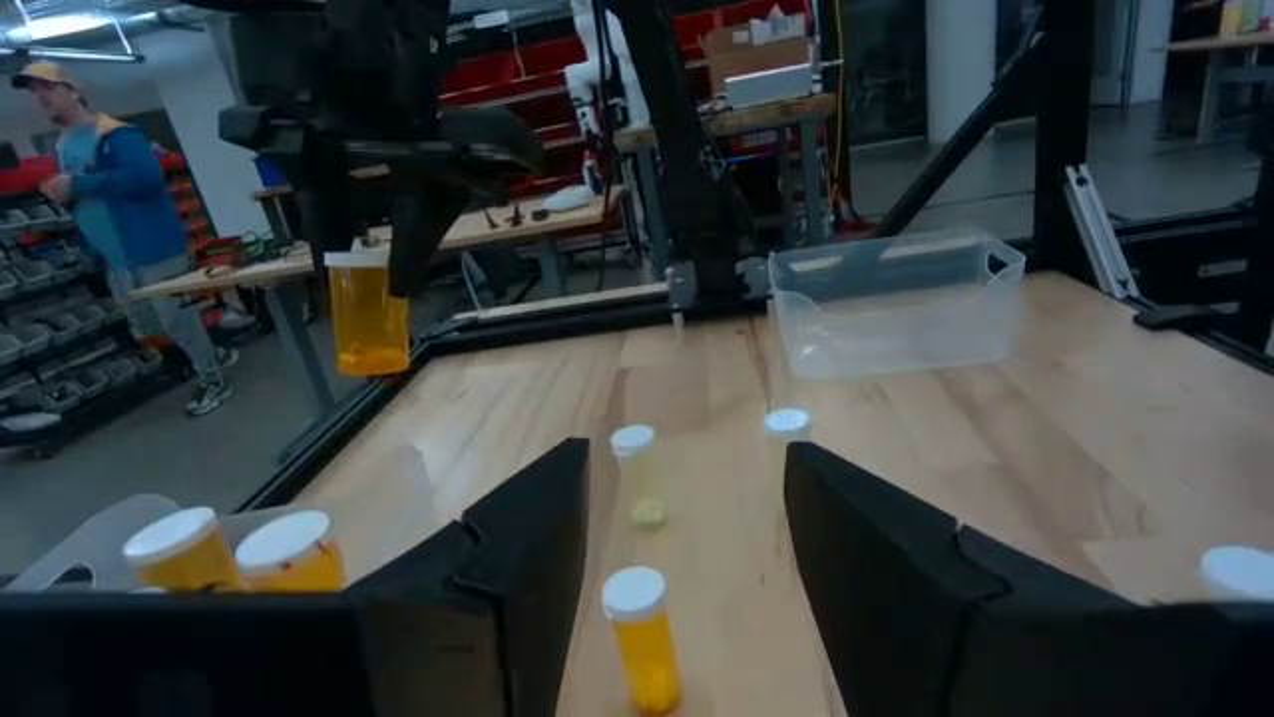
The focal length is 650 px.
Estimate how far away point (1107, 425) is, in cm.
41.8
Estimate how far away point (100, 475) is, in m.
2.893
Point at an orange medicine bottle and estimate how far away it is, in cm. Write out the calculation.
Location: (634, 588)
Edge pixels: (619, 645), (672, 637)
Span in the image = sqrt((672 - 619)^2 + (645 - 637)^2) = 54 px
Physical span ≈ 2.3 cm
Depth = focal length * physical span / span in the image = 650 * 2.3 / 54 = 27.7 cm
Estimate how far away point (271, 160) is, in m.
0.351
